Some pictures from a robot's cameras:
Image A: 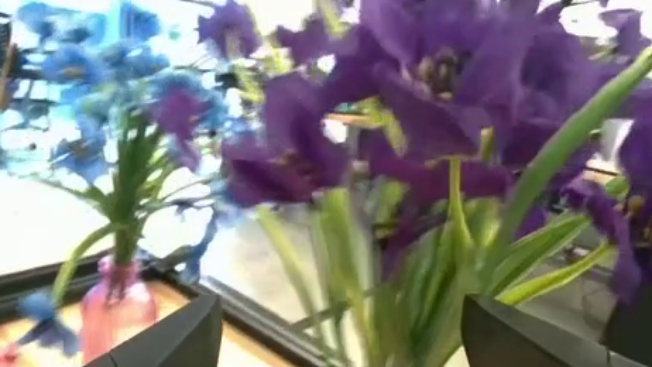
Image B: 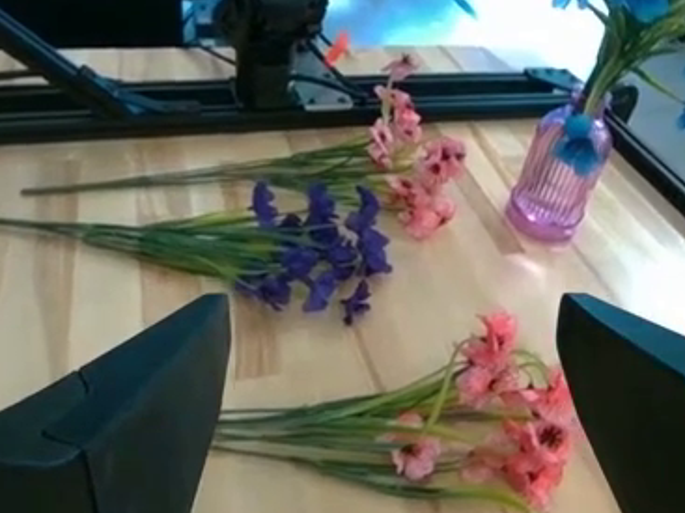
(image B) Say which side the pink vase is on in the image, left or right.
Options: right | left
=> right
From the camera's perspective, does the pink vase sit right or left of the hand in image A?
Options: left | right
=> left
